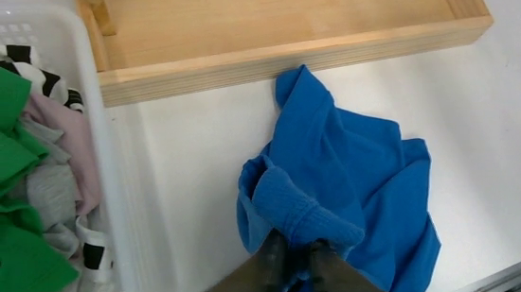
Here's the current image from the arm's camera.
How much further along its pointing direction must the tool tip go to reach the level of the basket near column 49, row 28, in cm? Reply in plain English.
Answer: The along-axis distance from the fingertips to the basket near column 49, row 28 works out to 27.3 cm.
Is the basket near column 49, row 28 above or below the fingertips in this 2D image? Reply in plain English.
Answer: The basket near column 49, row 28 appears above the fingertips in the 2D image.
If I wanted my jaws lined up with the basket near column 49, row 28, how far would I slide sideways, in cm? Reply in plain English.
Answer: The TCP must translate sideways to align with the basket near column 49, row 28, by 25.3 cm left.
